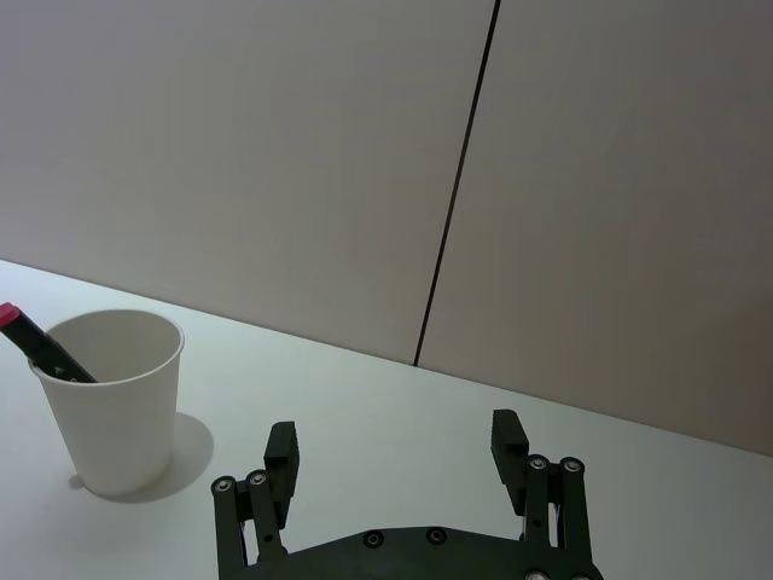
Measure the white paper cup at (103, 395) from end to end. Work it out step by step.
Real size ≈ 12.8 cm
Edges: (93, 491), (113, 311)
Apparent size = √((113 − 93)² + (491 − 311)²) = 181 px
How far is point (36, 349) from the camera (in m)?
0.278
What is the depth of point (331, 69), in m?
0.409
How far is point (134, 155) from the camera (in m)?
0.489
